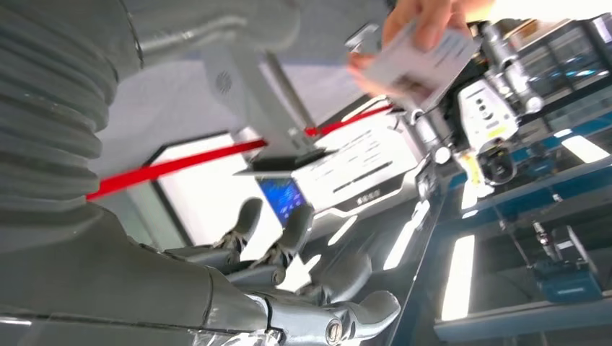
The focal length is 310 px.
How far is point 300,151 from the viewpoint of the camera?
137.1cm

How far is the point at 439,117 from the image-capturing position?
1.877 metres

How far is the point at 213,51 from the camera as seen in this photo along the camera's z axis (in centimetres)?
139.7
